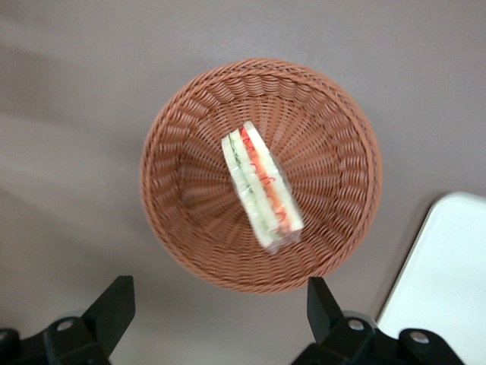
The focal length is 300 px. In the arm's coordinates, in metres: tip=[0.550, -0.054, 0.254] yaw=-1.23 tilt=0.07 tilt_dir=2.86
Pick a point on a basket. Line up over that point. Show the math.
Basket: pixel (182, 220)
Spot straight below the gripper: (242, 183)
Gap right in the image ≈ -0.083 m
Gap up in the image ≈ -0.048 m
Image right, in the arm's axes = (cos(yaw), sin(yaw)) = (cos(-1.23), sin(-1.23)) = (0.334, -0.942)
Image up, in the arm's axes = (-sin(yaw), cos(yaw)) = (0.942, 0.334)
Move = gap right · image right + gap up · image up = -0.083 · (0.334, -0.942) + (-0.048) · (0.942, 0.334) = (-0.073, 0.062) m
New position = tip + move = (0.550, -0.054) + (-0.073, 0.062) = (0.477, 0.008) m
Distance to move = √((-0.073)² + 0.062²) = 0.096 m
Lined up before the move (within 0.02 m)? 0.096 ≥ 0.02, so no
